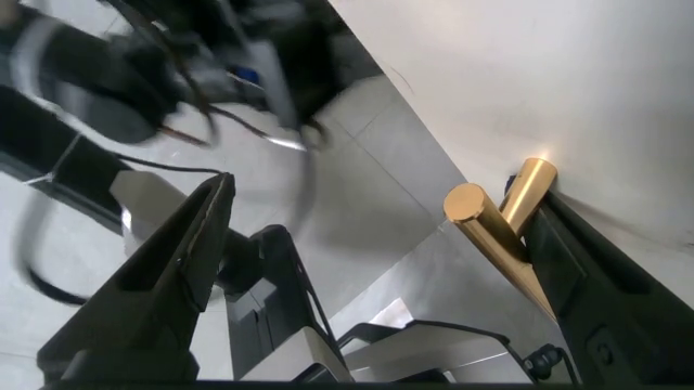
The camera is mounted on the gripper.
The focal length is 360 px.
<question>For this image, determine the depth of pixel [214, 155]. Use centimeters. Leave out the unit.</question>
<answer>69.8</answer>
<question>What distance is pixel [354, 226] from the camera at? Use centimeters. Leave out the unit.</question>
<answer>87.2</answer>
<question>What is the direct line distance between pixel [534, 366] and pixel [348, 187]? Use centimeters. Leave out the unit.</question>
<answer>47.5</answer>
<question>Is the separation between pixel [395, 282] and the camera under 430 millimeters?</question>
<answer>no</answer>
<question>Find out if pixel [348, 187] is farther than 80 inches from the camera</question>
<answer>no</answer>
